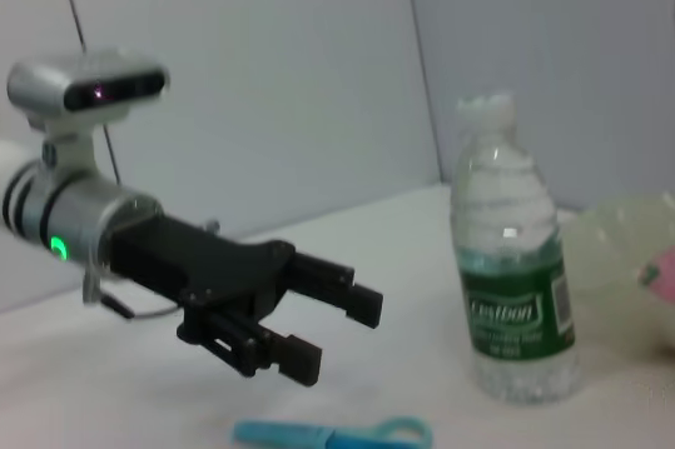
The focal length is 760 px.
From one end to the other, the bottle located at (509, 282) is roughly 175 millimeters.
The estimated width of the bottle located at (509, 282) is 57 millimeters.
From the viewpoint of this photo, the bottle located at (509, 282) is 417 millimeters away.
